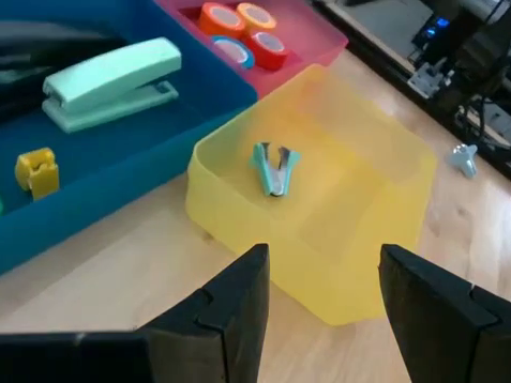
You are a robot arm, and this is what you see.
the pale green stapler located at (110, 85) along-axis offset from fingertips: 19.9 cm
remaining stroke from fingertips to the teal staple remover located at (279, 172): 23.0 cm
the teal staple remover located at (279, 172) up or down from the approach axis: down
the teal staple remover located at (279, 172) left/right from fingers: left by 2.2 cm
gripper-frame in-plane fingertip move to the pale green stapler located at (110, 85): left by 15.7 cm, up by 4.4 cm
